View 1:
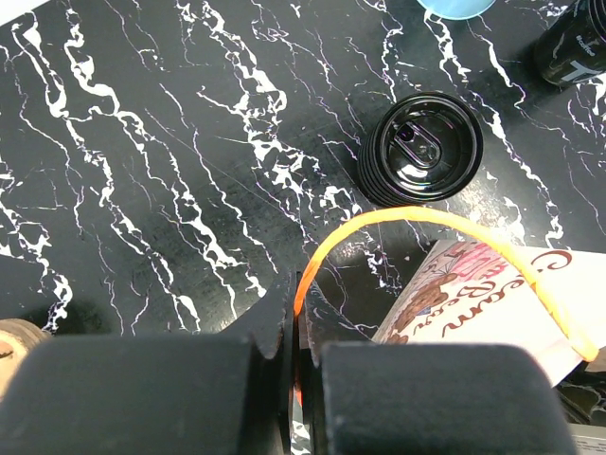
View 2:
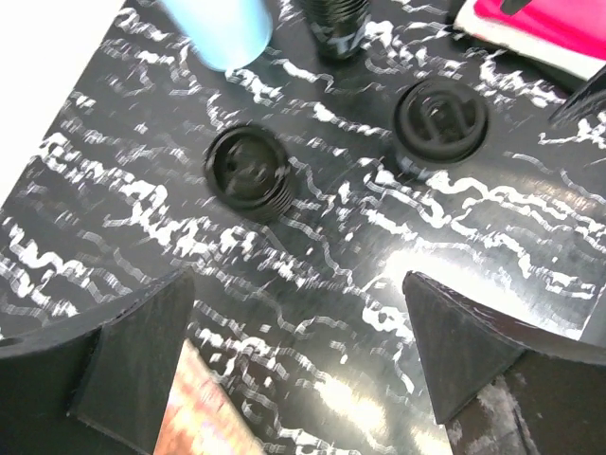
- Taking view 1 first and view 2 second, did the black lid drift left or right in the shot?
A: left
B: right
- A
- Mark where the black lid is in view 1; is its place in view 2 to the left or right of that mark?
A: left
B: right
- A
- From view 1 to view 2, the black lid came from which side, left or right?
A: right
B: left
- A
